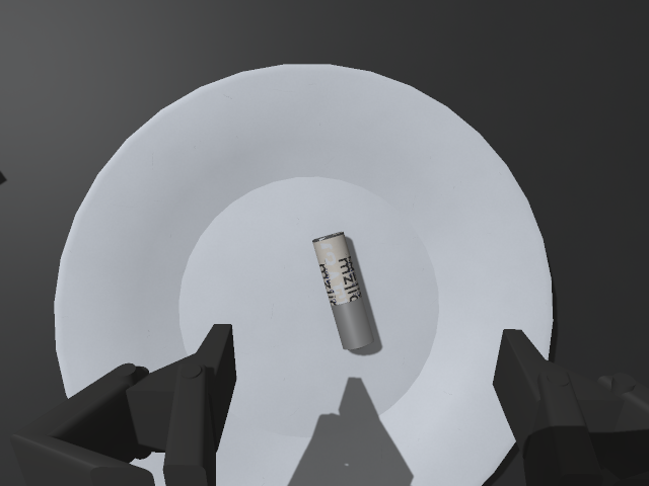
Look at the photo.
Find the distance between the battery at [343, 291] and the camera. Report lengths in inches. Format: JSON

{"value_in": 8.6}

Estimate, in the real 3D scene, the distance from the plate at [251, 264] to the battery at [343, 291]. Report lengths in inches. Format: JSON

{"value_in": 1.7}

The spot at pixel [167, 22] is how far from the spot at pixel [24, 313]? Report lengths in inches. Format: JSON

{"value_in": 5.6}

what is distance of the spot at pixel [534, 291] to the camera
Report lengths in inches. Format: JSON

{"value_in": 8.8}

how far apart the spot at pixel [504, 87] and the spot at pixel [364, 375]
Report lengths in inches. Format: JSON

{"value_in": 5.9}

For this image, determine the depth of the plate at [251, 264]. Report lengths in inches. Format: JSON

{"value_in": 9.0}

Is the distance from the camera to the spot at pixel [65, 252] greater than the distance to the spot at pixel [504, 87]? Format: JSON

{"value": false}

